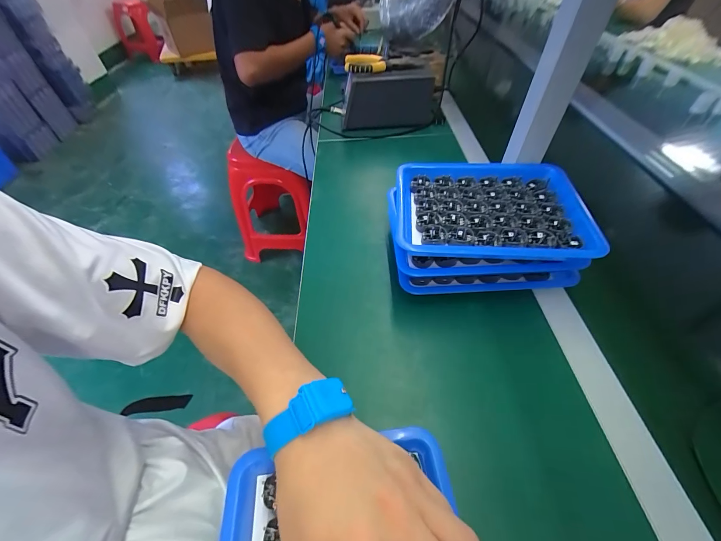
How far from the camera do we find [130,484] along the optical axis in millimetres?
296

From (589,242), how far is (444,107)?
2.014 ft

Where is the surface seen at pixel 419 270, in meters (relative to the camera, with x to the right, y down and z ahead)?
(0.065, 0.000, 0.342)

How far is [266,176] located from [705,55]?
5.016ft

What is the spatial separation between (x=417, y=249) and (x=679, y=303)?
1.028 meters

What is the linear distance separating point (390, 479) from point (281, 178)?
3.823ft

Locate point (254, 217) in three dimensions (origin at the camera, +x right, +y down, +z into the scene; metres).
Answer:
(-0.605, -0.302, 1.771)

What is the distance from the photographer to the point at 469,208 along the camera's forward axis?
38.3cm

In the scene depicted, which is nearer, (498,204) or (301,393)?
(301,393)

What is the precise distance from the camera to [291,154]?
1054 millimetres

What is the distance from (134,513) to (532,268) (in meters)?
0.462

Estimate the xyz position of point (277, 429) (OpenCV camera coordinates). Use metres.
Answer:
(-0.055, 0.106, 0.206)

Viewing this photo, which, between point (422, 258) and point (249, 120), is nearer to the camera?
point (422, 258)

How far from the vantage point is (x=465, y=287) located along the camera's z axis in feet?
1.193

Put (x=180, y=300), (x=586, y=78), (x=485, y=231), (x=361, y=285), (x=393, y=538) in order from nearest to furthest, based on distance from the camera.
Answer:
(x=393, y=538)
(x=180, y=300)
(x=485, y=231)
(x=361, y=285)
(x=586, y=78)

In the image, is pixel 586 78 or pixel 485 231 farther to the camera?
pixel 586 78

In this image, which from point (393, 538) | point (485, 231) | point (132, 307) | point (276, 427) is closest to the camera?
point (393, 538)

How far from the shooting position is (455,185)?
0.414m

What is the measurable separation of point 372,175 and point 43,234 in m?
0.465

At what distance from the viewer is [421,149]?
70.6 cm

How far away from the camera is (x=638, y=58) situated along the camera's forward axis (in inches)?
40.83

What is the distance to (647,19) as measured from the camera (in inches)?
53.46

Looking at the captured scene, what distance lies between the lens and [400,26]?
37.17 inches
